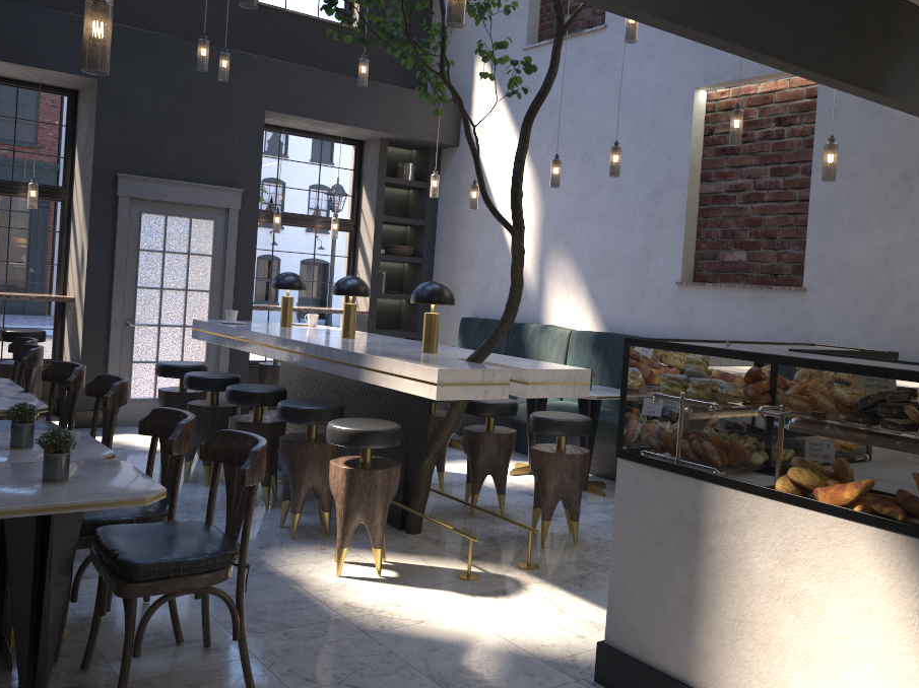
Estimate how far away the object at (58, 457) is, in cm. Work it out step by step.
Edge pixels: (56, 426), (56, 481)
Real span ≈ 17.4 cm
Apparent span = 481 − 426 = 55 px
Focal length ≈ 900 px
Depth = focal length × real span / apparent span = 900 × 17.4 / 55 = 284.7 cm
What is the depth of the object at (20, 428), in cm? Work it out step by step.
Edge pixels: (22, 402), (22, 448)
Real span ≈ 16.9 cm
Apparent span = 448 − 402 = 46 px
Depth = focal length × real span / apparent span = 900 × 16.9 / 46 = 330.7 cm
